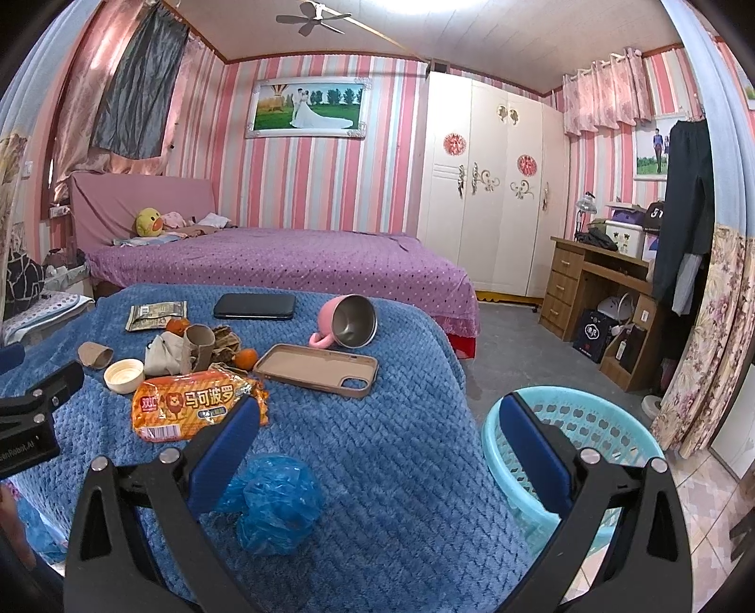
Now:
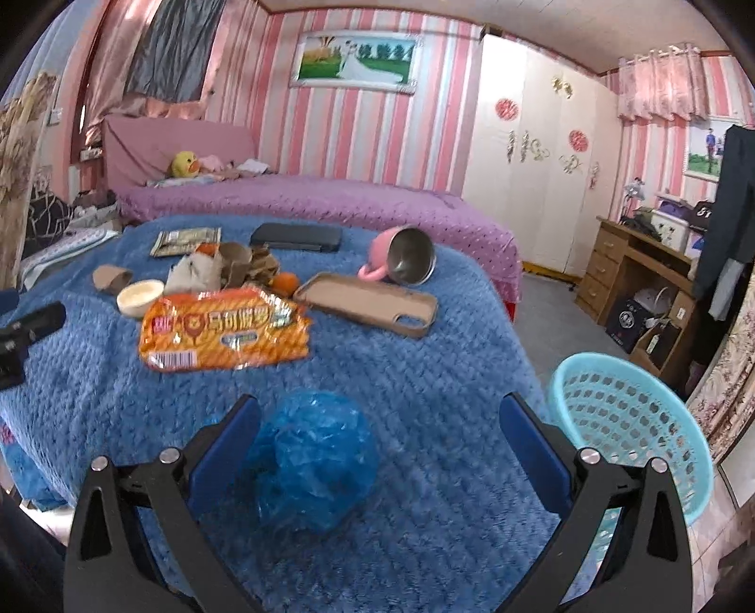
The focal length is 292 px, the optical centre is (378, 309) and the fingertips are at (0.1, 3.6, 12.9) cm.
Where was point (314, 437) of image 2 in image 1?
[269, 487]
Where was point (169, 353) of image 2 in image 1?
[157, 427]
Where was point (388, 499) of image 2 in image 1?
[337, 530]
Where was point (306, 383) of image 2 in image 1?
[268, 446]
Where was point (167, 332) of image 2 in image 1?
[153, 410]
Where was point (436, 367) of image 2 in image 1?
[374, 423]
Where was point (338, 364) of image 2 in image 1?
[292, 428]
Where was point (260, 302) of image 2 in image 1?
[225, 381]
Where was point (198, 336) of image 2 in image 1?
[179, 412]
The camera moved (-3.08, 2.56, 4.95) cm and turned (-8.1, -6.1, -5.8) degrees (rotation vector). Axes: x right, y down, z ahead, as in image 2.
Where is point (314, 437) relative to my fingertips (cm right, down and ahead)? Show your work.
Same point in image 1: (269, 487)
Lens distortion: too large to triangulate
Depth by eye ≈ 11.6 cm
Right of the camera ≈ -2.8 cm
Down from the camera ≈ 5.6 cm
Offset = (right, down, depth) - fingertips = (-2.8, 5.6, 11.6) - (0.1, 3.6, 12.9) = (-2.9, 2.0, -1.3) cm
Between the fingers? maybe
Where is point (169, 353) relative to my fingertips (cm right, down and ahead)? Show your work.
Same point in image 1: (157, 427)
Lens distortion: too large to triangulate
Depth by eye ≈ 17.7 cm
Right of the camera ≈ -15.9 cm
Down from the camera ≈ 3.4 cm
Offset = (right, down, depth) - fingertips = (-15.9, 3.4, 17.7) - (0.1, 3.6, 12.9) = (-16.0, -0.2, 4.8) cm
Between the fingers? no
